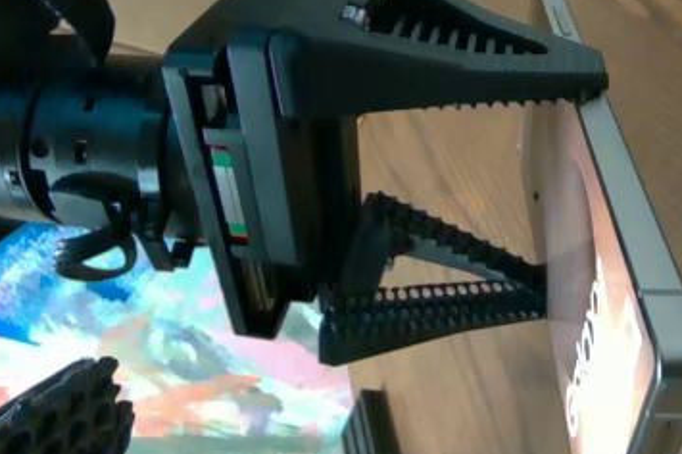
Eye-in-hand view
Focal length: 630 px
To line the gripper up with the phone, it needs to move 0.037 m to the right.
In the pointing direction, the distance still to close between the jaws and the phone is 0.007 m.
